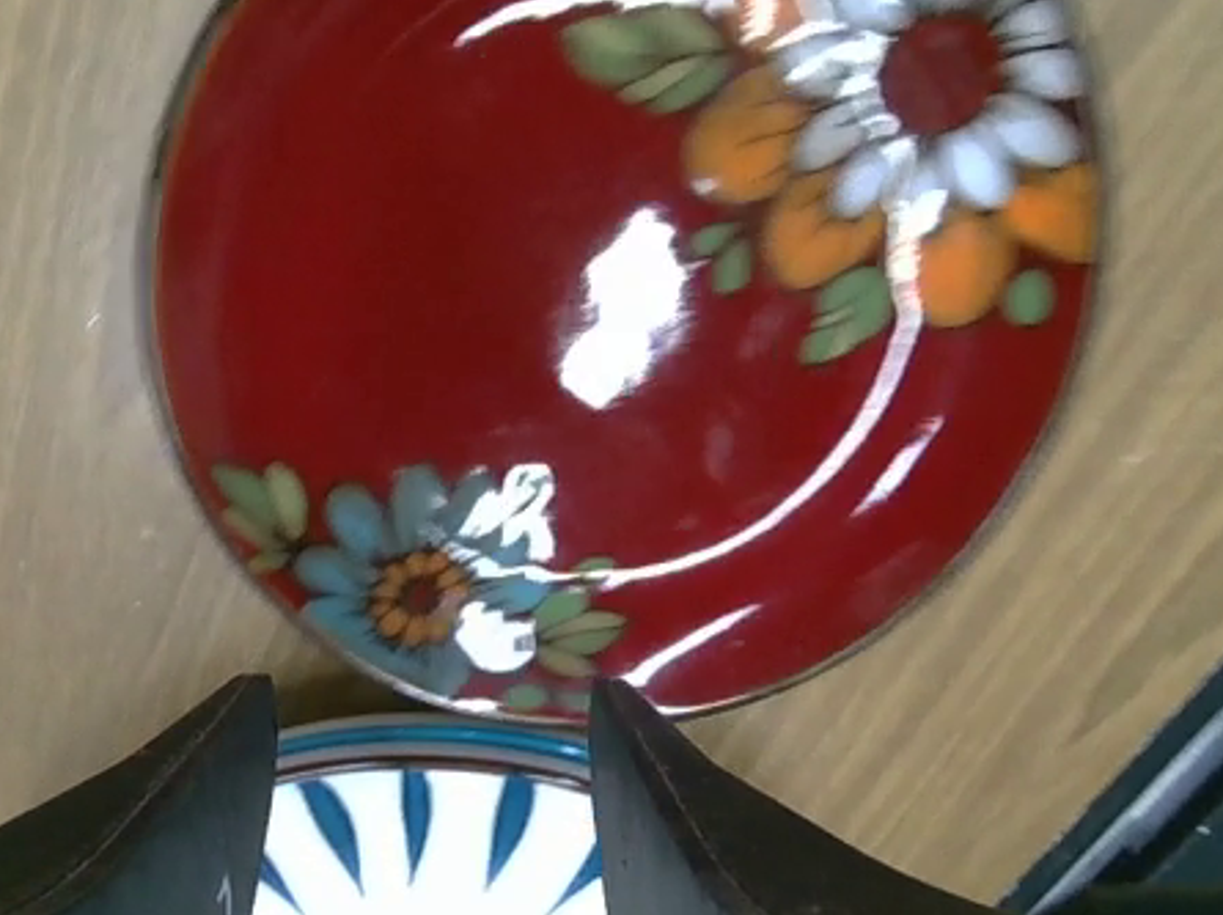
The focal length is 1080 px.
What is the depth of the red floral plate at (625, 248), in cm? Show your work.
Physical span ≈ 15.5 cm
Opposite edges: (155, 305), (1086, 305)
Span in pixels = 1086 - 155 = 931 px
Depth = focal length * physical span / span in pixels = 1080 * 15.5 / 931 = 18.0 cm
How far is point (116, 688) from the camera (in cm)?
24.3
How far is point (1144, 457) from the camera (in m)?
0.22
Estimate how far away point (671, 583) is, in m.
0.21
